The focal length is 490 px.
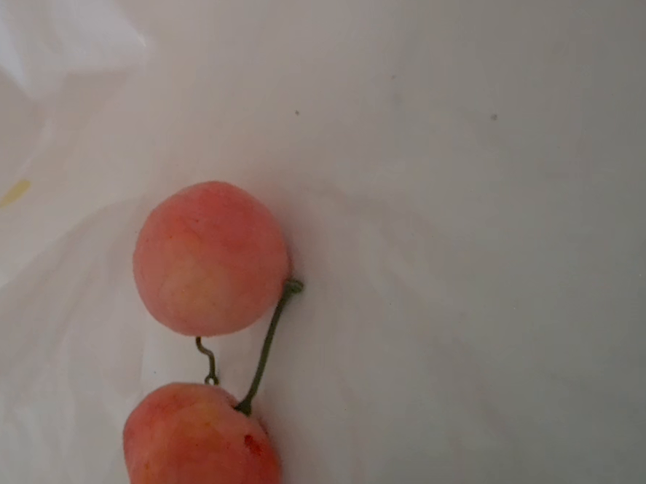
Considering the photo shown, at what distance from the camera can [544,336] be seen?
80 millimetres

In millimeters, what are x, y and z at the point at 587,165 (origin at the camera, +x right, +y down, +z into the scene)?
(35, -10, 79)

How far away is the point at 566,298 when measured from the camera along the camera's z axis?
79 mm

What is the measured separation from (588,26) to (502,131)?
0.016 m

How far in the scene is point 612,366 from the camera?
7.4 centimetres

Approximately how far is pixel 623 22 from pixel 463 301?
1.65 inches

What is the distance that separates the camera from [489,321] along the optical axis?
8.6cm

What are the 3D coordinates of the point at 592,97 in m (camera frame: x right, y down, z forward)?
(0.036, -0.019, 0.079)

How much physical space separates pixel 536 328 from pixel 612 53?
0.037 metres

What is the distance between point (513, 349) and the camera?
83mm

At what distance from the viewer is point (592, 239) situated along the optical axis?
77 mm

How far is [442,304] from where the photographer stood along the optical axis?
0.092 m

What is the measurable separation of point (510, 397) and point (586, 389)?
1.0 centimetres

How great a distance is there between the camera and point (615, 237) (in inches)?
2.96

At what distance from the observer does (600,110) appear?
7.8cm

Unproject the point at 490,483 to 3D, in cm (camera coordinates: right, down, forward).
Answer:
(2.5, 3.5, 8.3)
